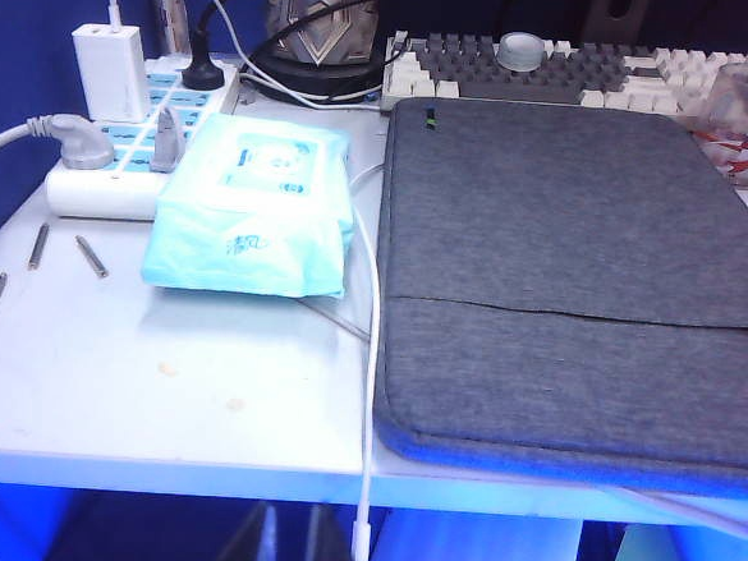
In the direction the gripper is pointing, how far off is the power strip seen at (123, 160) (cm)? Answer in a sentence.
Moving straight along its axis, the tool tip reaches the level of the power strip seen at (123, 160) after 34.8 cm.
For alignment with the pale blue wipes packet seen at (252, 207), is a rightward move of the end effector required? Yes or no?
No
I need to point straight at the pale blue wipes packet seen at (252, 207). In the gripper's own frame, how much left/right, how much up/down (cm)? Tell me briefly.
Shift 5.2 cm left and 5.3 cm down.
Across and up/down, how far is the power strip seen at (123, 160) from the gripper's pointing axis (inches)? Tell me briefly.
The gripper should go 6.3 in left and 2.1 in down.
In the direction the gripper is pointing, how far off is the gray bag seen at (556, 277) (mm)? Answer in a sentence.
Moving straight along its axis, the tool tip reaches the level of the gray bag seen at (556, 277) after 253 mm.
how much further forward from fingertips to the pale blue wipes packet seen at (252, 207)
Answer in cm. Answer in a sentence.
Moving straight along its axis, the tool tip reaches the level of the pale blue wipes packet seen at (252, 207) after 26.0 cm.
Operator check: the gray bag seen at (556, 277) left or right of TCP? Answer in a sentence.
From the hand's current position, the gray bag seen at (556, 277) is to the right.
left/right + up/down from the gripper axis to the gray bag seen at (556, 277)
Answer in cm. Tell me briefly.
You'd move 13.6 cm right and 9.6 cm down.
